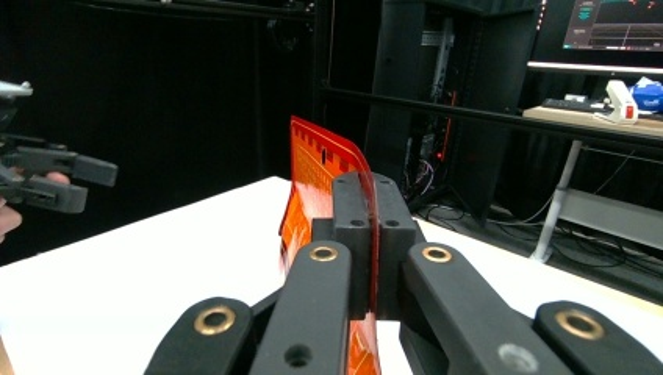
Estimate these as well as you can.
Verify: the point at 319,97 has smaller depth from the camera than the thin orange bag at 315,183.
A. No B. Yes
A
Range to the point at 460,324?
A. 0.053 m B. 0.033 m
A
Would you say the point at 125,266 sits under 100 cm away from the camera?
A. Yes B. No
A
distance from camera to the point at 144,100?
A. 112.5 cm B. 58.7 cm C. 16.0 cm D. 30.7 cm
A
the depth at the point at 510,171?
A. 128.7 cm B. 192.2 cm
B
